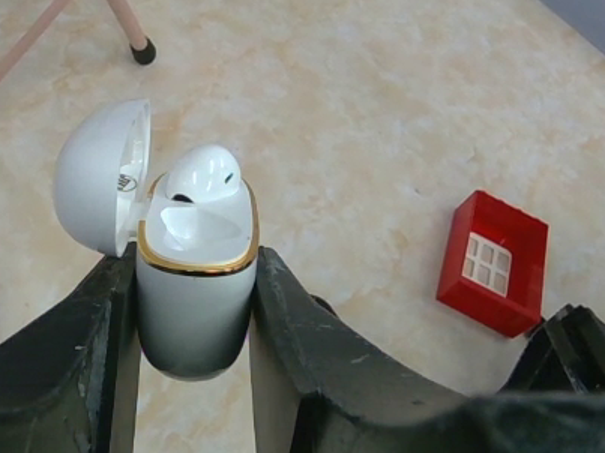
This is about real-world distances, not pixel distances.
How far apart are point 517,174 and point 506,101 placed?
0.317 feet

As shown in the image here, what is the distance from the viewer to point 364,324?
48.3 centimetres

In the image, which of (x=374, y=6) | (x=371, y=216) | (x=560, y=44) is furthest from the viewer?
(x=560, y=44)

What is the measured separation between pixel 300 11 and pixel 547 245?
0.32 m

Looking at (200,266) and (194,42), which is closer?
(200,266)

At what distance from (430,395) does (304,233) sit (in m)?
0.43

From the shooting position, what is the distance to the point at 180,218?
0.369 feet

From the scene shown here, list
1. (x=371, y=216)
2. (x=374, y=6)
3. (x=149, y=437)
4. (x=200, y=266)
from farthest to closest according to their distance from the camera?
(x=374, y=6)
(x=371, y=216)
(x=149, y=437)
(x=200, y=266)

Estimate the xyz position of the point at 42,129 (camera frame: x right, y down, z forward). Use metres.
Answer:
(-0.198, -0.074, 0.468)

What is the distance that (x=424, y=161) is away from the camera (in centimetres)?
59.9

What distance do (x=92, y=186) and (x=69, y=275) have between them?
33.0cm

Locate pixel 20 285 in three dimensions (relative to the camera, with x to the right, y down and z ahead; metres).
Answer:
(-0.183, 0.039, 0.401)

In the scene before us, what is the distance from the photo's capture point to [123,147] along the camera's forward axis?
114 mm

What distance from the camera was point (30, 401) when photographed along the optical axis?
0.201 feet

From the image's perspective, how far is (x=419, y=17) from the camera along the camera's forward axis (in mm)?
717

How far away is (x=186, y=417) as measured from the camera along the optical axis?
1.313ft

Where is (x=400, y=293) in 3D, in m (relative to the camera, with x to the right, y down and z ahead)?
(0.070, 0.049, 0.511)

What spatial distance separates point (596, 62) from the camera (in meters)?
0.79

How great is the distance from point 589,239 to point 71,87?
0.47 m

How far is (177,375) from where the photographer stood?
122mm

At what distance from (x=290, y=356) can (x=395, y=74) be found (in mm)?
595

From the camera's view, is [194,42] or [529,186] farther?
[529,186]

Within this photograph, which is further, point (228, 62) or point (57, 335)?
point (228, 62)
